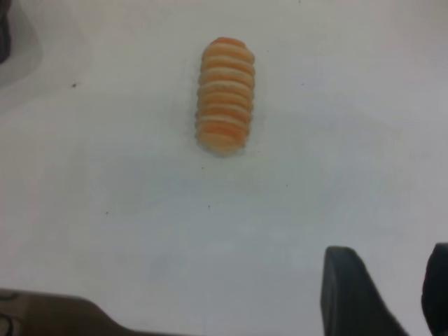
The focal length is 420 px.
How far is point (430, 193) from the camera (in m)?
0.460
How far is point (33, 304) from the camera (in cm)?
40.2
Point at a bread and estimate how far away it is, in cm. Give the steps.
Position in the image: (227, 71)
Endpoints: (198, 93), (253, 98)
Size in pixels = √((253 - 198)² + (98 - 93)²) = 55 px
Real size ≈ 6.2 cm
Depth = focal length · real size / size in pixels = 420 · 6.2 / 55 = 47.3 cm
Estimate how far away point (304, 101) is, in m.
0.508
